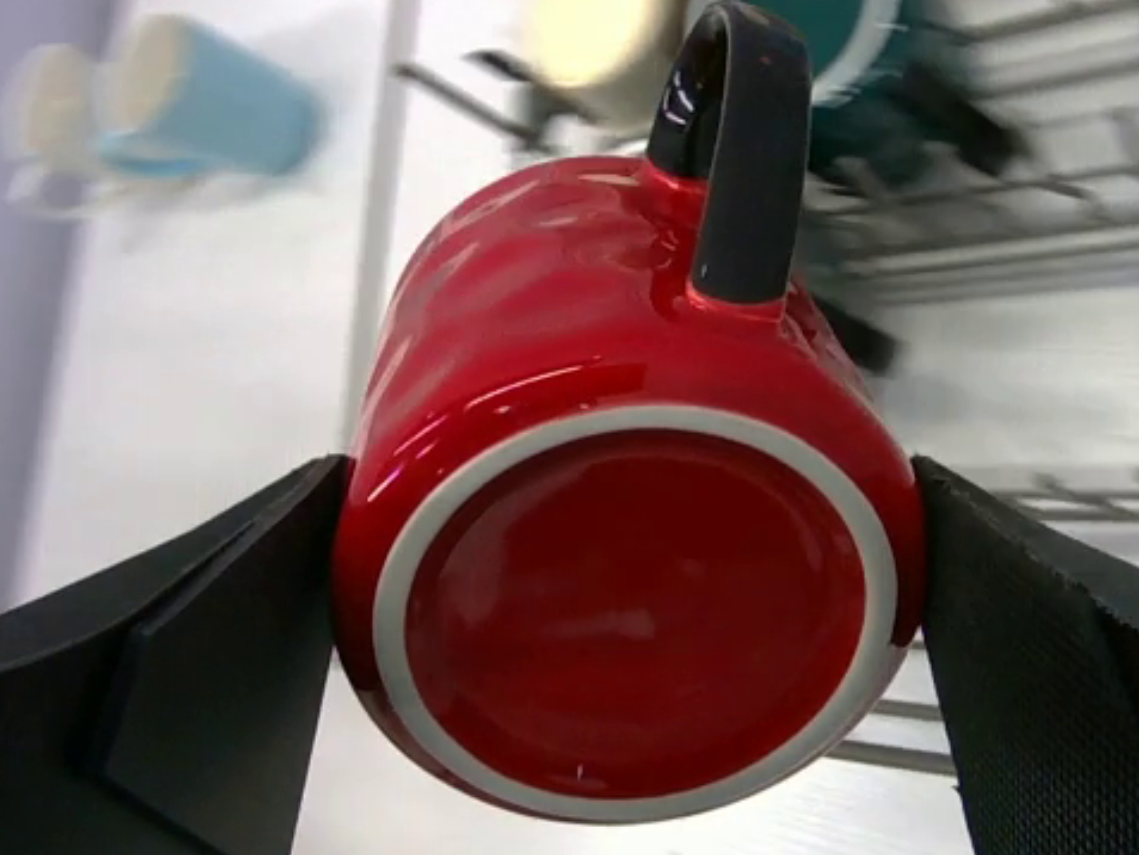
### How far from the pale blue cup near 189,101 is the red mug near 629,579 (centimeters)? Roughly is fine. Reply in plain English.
I get 55 centimeters.

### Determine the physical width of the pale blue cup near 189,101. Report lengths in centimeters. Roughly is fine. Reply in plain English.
That'd be about 9 centimeters.

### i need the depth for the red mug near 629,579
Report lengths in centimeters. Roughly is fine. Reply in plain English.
12 centimeters, roughly.

